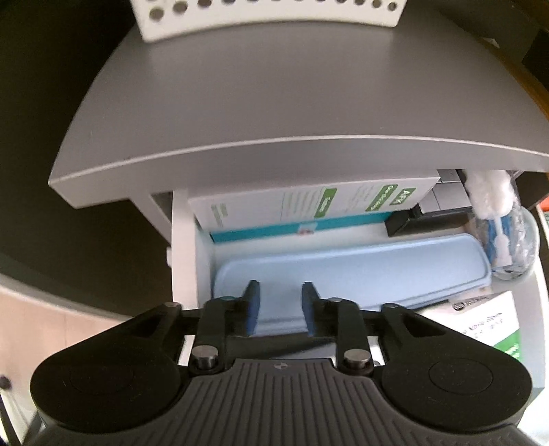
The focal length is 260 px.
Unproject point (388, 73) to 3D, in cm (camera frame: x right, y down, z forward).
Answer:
(5.4, -7.5, 10.0)

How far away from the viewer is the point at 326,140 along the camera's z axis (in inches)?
3.22

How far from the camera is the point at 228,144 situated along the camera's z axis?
78 mm

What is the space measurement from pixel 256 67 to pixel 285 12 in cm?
6.1

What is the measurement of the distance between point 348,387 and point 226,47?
0.140 metres

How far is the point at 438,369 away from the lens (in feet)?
0.157

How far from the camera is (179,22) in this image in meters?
0.100

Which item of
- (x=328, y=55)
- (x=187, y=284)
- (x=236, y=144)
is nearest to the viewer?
(x=236, y=144)

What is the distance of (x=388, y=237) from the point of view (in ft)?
0.675

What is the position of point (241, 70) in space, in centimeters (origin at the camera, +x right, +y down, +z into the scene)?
(-1.5, -6.6, 9.3)

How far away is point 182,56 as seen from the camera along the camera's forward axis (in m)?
0.097

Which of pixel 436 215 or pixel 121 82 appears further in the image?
pixel 436 215

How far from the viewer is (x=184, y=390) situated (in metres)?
0.050

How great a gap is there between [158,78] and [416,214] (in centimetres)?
18.0

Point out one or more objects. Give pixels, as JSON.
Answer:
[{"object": "pale blue plastic tray", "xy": [350, 270]}]

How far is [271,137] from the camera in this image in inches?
3.09

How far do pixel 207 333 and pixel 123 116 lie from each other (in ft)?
0.285

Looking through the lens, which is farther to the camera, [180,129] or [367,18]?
[367,18]
